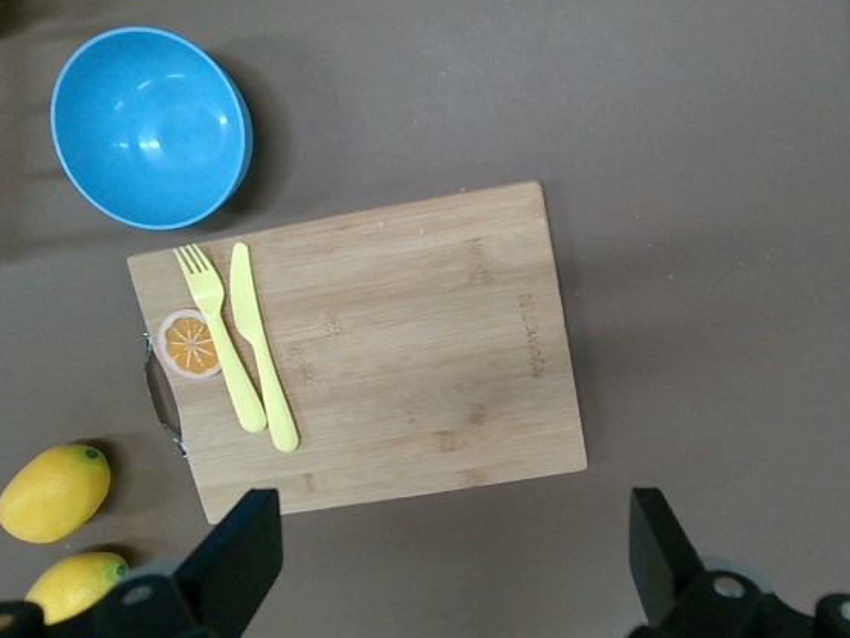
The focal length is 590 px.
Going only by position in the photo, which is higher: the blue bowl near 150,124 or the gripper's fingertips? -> the blue bowl near 150,124
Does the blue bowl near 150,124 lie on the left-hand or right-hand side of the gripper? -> left
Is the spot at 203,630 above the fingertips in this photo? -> no
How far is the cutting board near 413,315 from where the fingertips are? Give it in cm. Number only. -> 30.2
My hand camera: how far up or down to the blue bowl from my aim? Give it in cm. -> up 15.1
